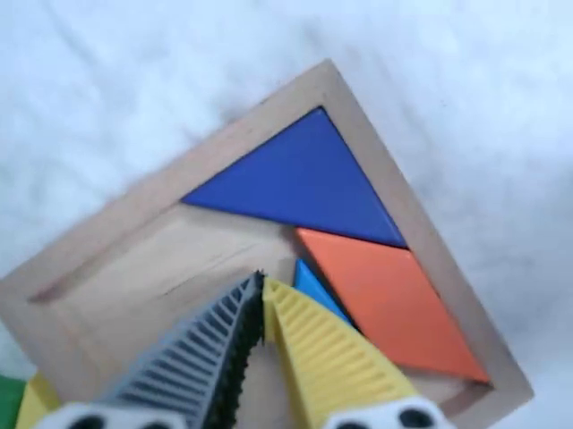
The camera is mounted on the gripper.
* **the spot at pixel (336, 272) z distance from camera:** 11.7 cm
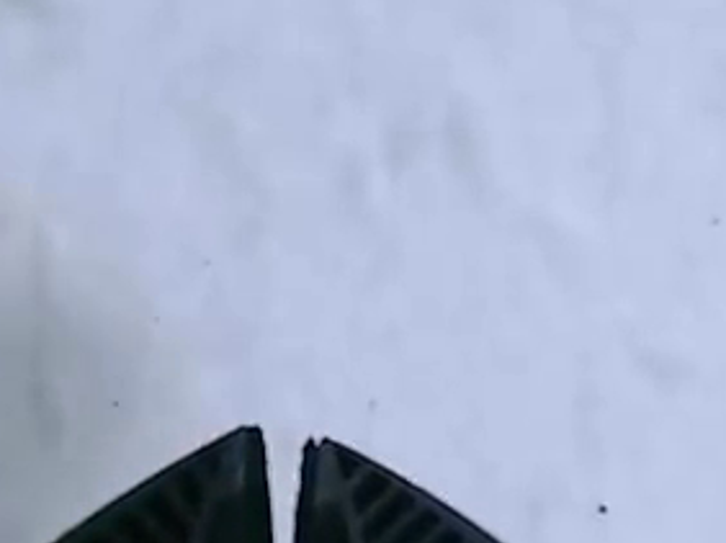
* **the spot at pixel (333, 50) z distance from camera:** 17.2 cm
